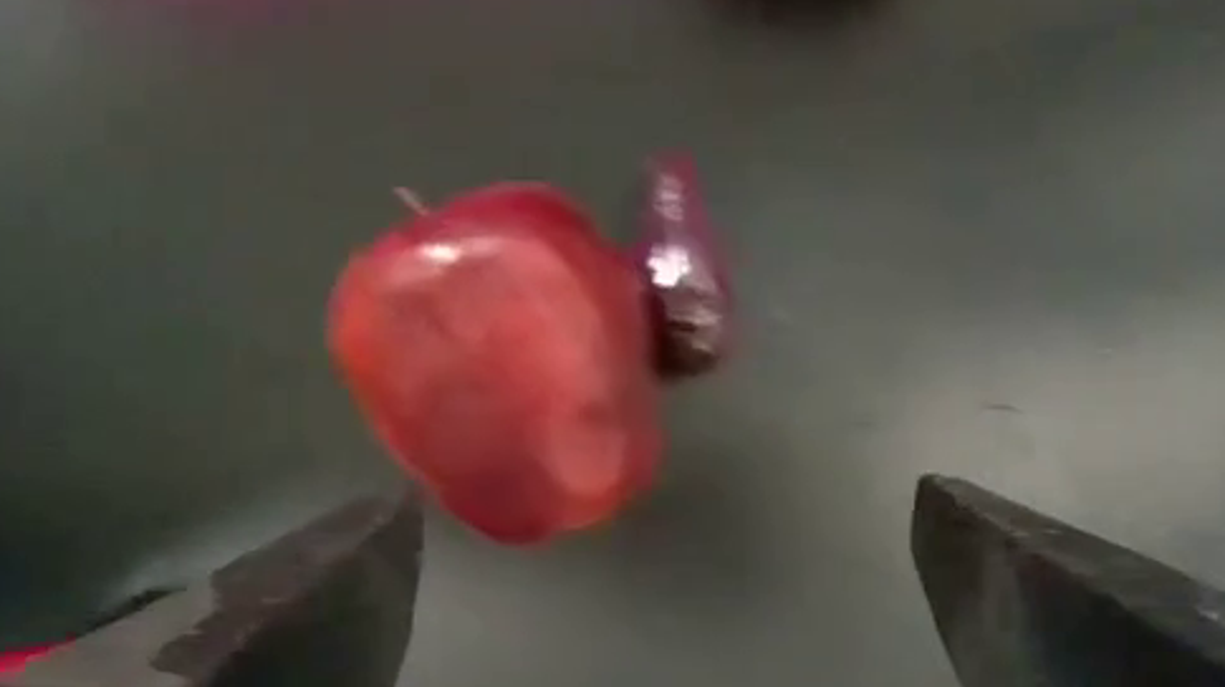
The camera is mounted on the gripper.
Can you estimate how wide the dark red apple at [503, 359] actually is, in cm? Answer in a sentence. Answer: The dark red apple at [503, 359] measures 6.2 centimeters across.
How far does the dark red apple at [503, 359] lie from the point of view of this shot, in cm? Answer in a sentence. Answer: From where the picture was taken, the dark red apple at [503, 359] is about 15.5 centimeters away.
